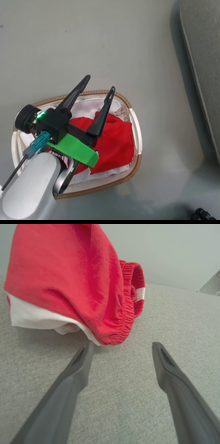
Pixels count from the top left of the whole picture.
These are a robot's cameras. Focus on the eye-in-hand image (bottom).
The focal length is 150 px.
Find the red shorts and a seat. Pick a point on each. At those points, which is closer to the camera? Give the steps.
Red shorts: pixel (74, 282), depth ~ 12.0 cm
Seat: pixel (196, 361), depth ~ 23.1 cm
Comparison: 12.0 < 23.1
Answer: red shorts
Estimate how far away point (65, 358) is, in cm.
15.3
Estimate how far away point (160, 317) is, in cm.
27.5
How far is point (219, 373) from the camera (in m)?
0.239
